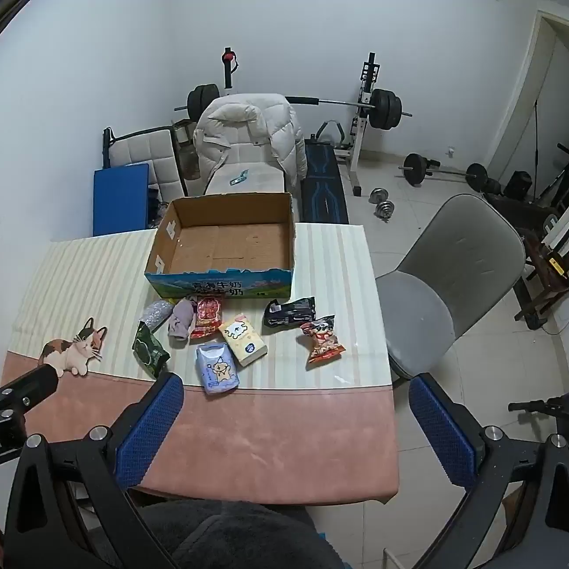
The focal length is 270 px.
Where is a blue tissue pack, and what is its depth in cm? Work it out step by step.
Position in the image: (217, 368)
Endpoints: (210, 343), (223, 392)
Apparent size = √((223 − 210)² + (392 − 343)²) = 51 px
True size ≈ 10.0 cm
Distance from the camera = focal length × true size / apparent size = 270 × 10.0 / 51 = 52.9 cm
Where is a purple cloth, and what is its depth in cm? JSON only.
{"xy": [181, 323], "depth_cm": 55.1}
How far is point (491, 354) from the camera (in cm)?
130.8
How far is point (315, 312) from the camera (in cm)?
60.6
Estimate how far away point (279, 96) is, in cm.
114.4
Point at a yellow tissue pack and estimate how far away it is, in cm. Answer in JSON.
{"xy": [242, 342], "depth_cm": 52.8}
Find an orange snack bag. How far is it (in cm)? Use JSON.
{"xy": [322, 342], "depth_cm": 54.0}
